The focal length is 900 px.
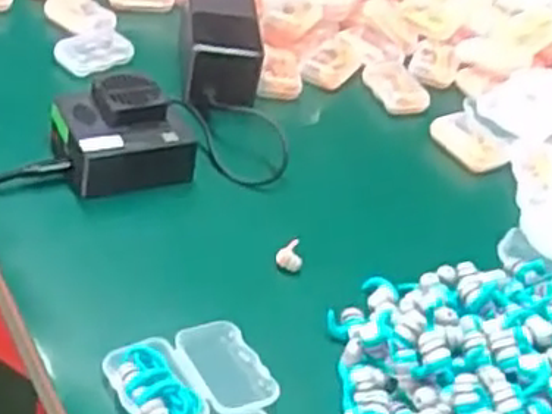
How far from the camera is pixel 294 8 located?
719 millimetres

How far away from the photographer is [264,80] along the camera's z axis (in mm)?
673

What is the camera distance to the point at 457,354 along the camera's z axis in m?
0.449

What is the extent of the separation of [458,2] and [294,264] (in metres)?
0.366

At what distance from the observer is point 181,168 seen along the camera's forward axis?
0.568 m

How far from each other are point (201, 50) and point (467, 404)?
12.45 inches

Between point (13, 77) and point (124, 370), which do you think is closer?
point (124, 370)

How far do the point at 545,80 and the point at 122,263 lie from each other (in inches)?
15.02

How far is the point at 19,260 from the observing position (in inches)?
19.89

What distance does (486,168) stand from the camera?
0.658m

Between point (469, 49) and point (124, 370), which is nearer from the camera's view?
point (124, 370)

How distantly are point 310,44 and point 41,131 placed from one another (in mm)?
245

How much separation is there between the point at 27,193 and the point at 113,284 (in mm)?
94

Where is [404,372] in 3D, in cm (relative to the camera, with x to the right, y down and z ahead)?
(6.2, 8.0, 45.1)

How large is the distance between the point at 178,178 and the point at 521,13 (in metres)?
0.369

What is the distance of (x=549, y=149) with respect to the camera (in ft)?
2.162

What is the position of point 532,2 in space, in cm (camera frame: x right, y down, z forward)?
(22.2, -17.8, 79.6)

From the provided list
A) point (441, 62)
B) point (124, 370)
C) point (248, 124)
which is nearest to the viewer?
point (124, 370)

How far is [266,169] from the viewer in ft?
1.964

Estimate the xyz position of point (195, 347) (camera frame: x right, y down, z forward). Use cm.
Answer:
(-4.1, 7.1, 46.4)

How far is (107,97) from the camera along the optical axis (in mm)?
566

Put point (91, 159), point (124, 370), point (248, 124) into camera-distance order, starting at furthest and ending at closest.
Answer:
point (248, 124), point (91, 159), point (124, 370)
